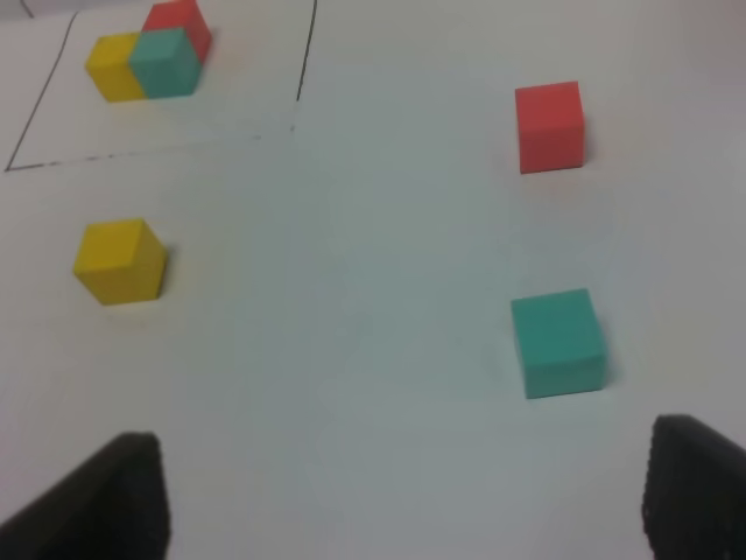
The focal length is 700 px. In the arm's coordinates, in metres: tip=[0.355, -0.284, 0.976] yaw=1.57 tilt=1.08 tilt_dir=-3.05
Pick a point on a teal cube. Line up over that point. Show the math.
Teal cube: at (560, 342)
Where the gripper would land: below the picture
Error right in the picture ≈ 0.061 m
Error up in the picture ≈ 0.151 m
Picture right, in the arm's axes = (cos(yaw), sin(yaw)) = (cos(1.57), sin(1.57)) = (0.001, 1.000)
Picture up, in the arm's axes = (-sin(yaw), cos(yaw)) = (-1.000, 0.001)
Move = error right × picture right + error up × picture up = 0.061 × (0.001, 1.000) + 0.151 × (-1.000, 0.001) = (-0.151, 0.061) m
Target = tip + move = (0.355, -0.284) + (-0.151, 0.061) = (0.204, -0.223) m
Distance to move = √((-0.151)² + 0.061²) = 0.163 m
Lined up to begin with (within 0.02 m)? 0.163 ≥ 0.02, so no
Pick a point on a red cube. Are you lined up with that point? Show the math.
Red cube: at (550, 126)
Where the gripper would land: below the picture
Error right in the picture ≈ 0.082 m
Error up in the picture ≈ 0.305 m
Picture right, in the arm's axes = (cos(yaw), sin(yaw)) = (cos(1.57), sin(1.57)) = (0.001, 1.000)
Picture up, in the arm's axes = (-sin(yaw), cos(yaw)) = (-1.000, 0.001)
Move = error right × picture right + error up × picture up = 0.082 × (0.001, 1.000) + 0.305 × (-1.000, 0.001) = (-0.305, 0.082) m
Target = tip + move = (0.355, -0.284) + (-0.305, 0.082) = (0.050, -0.202) m
Distance to move = √((-0.305)² + 0.082²) = 0.316 m
Lined up (within 0.02 m)? 0.316 ≥ 0.02, so no
